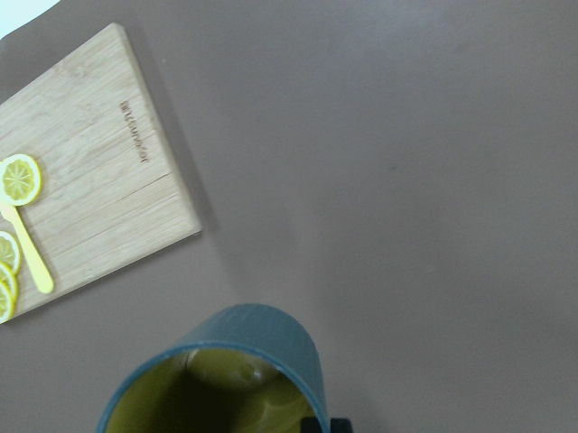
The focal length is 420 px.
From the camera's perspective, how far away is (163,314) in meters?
0.448

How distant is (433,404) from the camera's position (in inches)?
14.02

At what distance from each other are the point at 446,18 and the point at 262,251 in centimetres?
26.5

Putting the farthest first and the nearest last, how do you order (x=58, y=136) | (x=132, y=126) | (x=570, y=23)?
(x=58, y=136)
(x=132, y=126)
(x=570, y=23)

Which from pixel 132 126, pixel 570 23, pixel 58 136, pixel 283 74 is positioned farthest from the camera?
pixel 58 136

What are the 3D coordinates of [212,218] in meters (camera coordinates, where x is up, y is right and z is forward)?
(-0.004, -0.079, 0.428)

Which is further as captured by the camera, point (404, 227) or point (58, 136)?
point (58, 136)

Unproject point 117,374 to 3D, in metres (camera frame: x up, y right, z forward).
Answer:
(-0.180, -0.193, 0.468)

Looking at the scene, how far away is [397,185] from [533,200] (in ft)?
0.348

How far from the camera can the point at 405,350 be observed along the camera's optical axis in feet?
1.196

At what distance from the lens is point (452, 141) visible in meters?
0.352

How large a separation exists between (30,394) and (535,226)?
587 millimetres

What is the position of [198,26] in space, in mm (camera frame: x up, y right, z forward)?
(198, -95, 436)

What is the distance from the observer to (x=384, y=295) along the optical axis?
0.371 meters

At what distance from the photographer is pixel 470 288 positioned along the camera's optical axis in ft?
1.138

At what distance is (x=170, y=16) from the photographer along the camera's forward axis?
0.448 m

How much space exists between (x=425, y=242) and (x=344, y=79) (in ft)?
0.539

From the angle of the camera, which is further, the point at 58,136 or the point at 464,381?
the point at 58,136

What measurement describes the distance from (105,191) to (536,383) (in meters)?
0.440

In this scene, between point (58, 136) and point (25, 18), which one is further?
point (25, 18)

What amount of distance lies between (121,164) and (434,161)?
31.3 cm

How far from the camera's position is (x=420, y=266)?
0.360 metres

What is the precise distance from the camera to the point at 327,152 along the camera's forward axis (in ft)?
1.275
